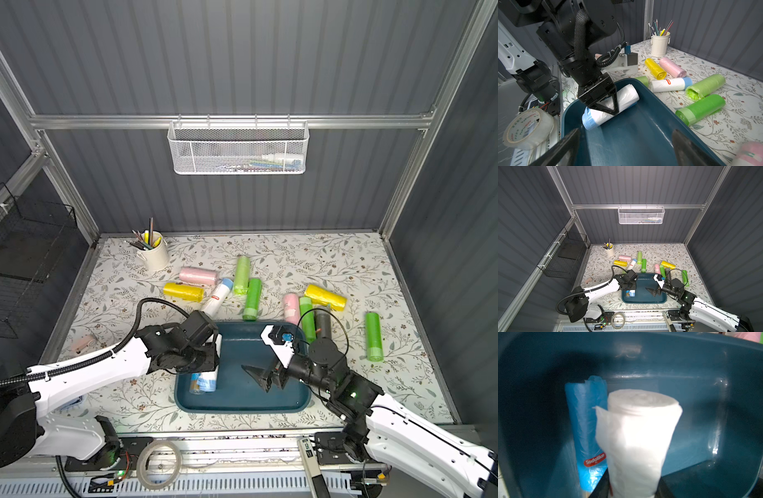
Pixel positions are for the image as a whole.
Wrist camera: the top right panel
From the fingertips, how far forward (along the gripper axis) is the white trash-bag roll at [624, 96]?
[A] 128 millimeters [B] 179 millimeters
[A]
